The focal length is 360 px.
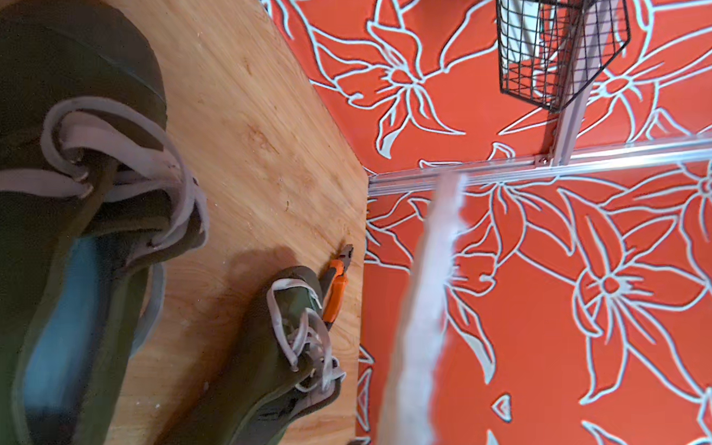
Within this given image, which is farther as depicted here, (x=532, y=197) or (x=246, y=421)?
(x=532, y=197)

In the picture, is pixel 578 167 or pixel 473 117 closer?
pixel 473 117

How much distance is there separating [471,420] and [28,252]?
670mm

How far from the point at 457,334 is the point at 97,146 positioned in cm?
65.6

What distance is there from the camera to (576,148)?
2.330 feet

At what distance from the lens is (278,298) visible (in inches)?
14.42

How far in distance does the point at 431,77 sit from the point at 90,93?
1.588 feet

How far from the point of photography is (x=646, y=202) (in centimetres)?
66.0

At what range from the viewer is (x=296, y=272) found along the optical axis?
414 millimetres

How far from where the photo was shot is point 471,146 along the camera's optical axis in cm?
74.1

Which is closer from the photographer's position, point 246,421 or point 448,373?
point 246,421

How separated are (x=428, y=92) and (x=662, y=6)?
0.312m

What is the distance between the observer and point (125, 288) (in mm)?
188

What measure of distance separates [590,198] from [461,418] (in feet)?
1.548

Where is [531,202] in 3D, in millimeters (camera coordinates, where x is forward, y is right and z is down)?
(740, 366, -36)

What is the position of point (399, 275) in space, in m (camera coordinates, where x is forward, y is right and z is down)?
(0.786, 0.097, 0.110)

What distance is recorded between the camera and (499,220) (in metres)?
0.751

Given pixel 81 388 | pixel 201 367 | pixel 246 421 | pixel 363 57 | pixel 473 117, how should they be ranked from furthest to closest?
1. pixel 473 117
2. pixel 363 57
3. pixel 201 367
4. pixel 246 421
5. pixel 81 388

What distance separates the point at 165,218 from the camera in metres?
0.184

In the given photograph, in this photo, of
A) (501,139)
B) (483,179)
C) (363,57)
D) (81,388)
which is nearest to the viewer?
(81,388)

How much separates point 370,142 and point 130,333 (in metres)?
0.603

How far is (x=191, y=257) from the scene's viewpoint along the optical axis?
32.0 centimetres

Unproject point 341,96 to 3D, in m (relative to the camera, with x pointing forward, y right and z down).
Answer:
(0.639, -0.022, -0.197)
